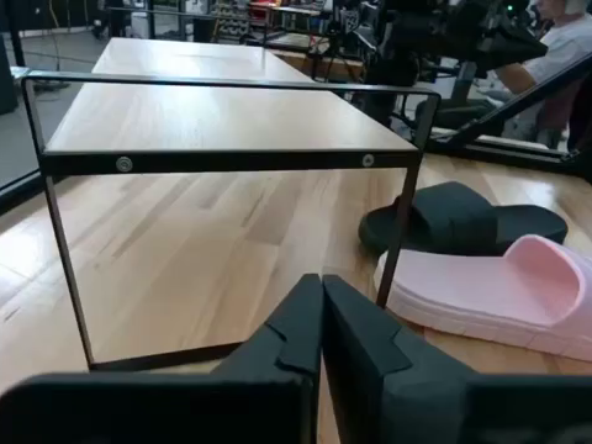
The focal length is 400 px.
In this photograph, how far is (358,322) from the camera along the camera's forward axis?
7.6 cm

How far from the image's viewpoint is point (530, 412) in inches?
1.40

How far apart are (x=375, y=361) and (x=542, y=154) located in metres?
0.789

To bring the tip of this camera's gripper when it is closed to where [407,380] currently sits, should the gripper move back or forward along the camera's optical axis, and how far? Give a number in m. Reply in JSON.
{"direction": "back", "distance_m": 0.054}

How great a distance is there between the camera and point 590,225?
523 millimetres

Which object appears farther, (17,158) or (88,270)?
(17,158)

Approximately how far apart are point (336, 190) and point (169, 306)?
286mm

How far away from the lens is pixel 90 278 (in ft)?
1.079

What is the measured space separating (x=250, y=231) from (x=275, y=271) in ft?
0.238

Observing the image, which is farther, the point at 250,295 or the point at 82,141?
the point at 250,295

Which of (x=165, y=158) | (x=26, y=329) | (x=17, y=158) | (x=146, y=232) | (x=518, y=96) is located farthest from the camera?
(x=17, y=158)

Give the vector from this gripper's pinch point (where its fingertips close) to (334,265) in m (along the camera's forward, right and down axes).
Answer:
(0.275, 0.028, 0.022)

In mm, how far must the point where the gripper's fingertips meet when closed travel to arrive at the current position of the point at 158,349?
207

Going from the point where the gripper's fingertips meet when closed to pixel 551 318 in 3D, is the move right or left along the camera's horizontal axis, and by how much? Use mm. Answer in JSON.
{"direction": "right", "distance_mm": 188}

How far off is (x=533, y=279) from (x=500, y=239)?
77 mm

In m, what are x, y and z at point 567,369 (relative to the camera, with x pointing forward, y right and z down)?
(0.297, 0.203, 0.110)

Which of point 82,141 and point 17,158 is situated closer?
point 82,141

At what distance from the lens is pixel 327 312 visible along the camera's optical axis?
0.283ft

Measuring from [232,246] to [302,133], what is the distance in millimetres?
181

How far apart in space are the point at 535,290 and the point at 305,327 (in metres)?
0.332

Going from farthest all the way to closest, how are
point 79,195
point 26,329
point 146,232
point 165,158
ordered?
point 79,195
point 146,232
point 26,329
point 165,158

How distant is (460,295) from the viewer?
0.312 m

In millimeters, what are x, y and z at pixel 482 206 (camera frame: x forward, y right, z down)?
(407, 190, -16)

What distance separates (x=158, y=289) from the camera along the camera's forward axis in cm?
32.7

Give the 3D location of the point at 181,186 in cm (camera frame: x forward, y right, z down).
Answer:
(48.7, -14.0, -4.3)

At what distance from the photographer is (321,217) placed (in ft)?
1.512

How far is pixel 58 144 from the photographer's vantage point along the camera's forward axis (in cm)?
18.9
